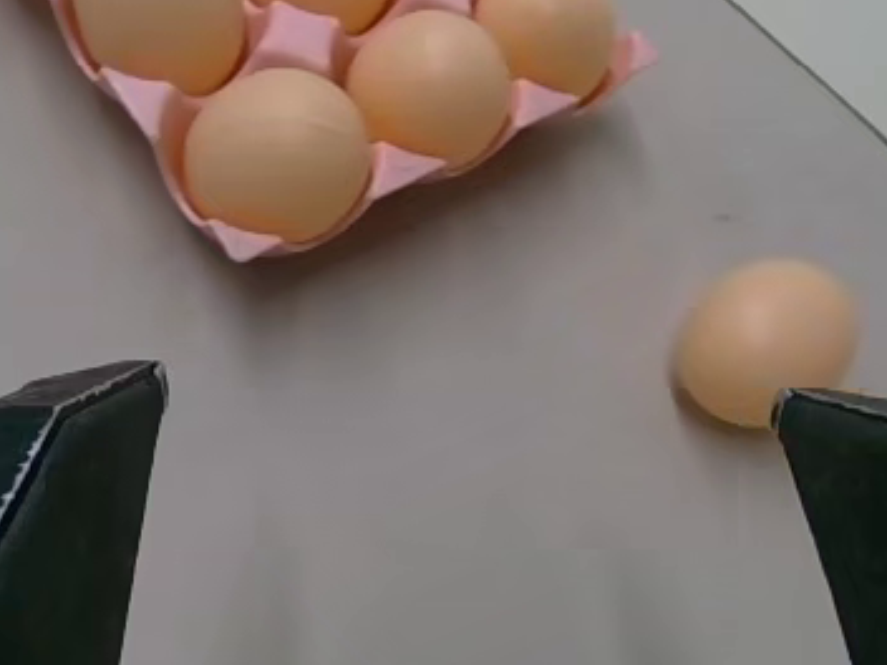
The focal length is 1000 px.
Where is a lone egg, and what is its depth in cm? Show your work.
Pixel: (767, 341)
Edge pixels: (679, 391), (849, 291)
Size in pixels = √((849 − 679)² + (391 − 291)²) = 197 px
True size ≈ 4.5 cm
Distance from the camera = focal length × true size / size in pixels = 1000 × 4.5 / 197 = 22.8 cm
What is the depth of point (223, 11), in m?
0.24
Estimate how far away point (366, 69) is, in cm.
23.8
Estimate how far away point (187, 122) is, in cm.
23.2
